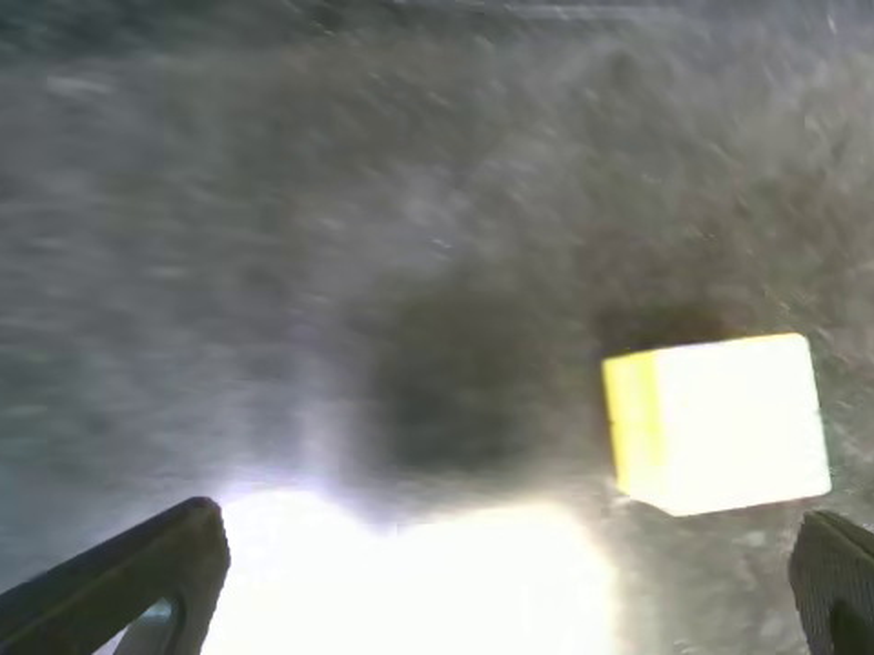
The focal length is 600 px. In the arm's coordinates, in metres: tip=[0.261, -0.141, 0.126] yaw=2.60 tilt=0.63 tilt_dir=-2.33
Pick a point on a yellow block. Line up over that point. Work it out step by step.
Yellow block: at (718, 423)
Going straight down, the gripper lands at: (463, 454)
Error right in the image ≈ 0.073 m
Error up in the image ≈ 0.014 m
Image right, in the arm's axes = (cos(yaw), sin(yaw)) = (cos(2.60), sin(2.60)) = (-0.857, 0.516)
Image up, in the arm's axes = (-sin(yaw), cos(yaw)) = (-0.516, -0.857)
Move = error right · image right + error up · image up = 0.073 · (-0.857, 0.516) + 0.014 · (-0.516, -0.857) = (-0.070, 0.026) m
New position = tip + move = (0.261, -0.141) + (-0.070, 0.026) = (0.191, -0.115) m
Length of the move = √((-0.070)² + 0.026²) = 0.075 m
Lined up before moving (within 0.02 m)? 0.075 ≥ 0.02, so no
